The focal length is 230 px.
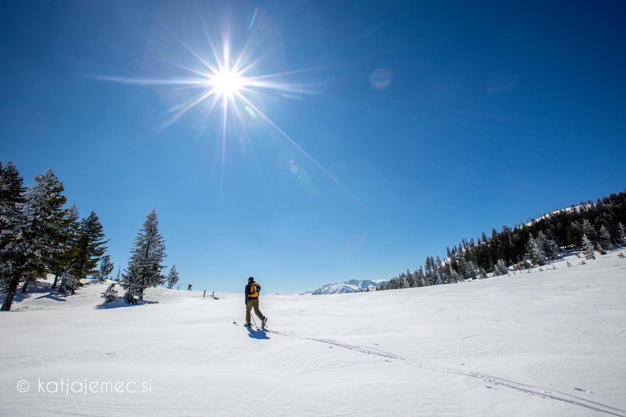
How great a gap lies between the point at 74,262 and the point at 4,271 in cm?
1205

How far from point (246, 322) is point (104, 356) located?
5650mm

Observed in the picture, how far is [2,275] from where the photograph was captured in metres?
19.5

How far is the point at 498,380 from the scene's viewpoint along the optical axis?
4445mm

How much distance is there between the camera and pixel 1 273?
1944cm

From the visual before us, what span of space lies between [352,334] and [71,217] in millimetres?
41009

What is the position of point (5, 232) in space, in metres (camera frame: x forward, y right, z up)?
(19.28, -26.30, -2.09)

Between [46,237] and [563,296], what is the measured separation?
4112cm

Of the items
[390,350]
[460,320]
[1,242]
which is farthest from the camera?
[1,242]

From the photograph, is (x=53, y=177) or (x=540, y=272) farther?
(x=540, y=272)

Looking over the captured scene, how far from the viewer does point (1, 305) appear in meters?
18.0

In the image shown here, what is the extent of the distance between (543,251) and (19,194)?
115 metres

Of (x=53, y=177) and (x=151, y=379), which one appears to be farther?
(x=53, y=177)

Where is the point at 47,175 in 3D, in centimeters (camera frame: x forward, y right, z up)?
(2222, -2615, 323)

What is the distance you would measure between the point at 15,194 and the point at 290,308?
28.0 m

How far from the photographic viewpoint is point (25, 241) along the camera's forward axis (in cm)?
1980

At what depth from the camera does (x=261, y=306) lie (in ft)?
57.4

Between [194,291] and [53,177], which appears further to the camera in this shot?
[194,291]

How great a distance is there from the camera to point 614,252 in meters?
57.8

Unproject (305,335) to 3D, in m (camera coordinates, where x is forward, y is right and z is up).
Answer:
(8.01, -0.26, -4.53)

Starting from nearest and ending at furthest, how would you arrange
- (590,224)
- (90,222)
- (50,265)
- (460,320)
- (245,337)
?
(245,337)
(460,320)
(50,265)
(90,222)
(590,224)

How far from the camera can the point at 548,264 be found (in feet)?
211

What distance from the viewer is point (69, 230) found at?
96.8 feet
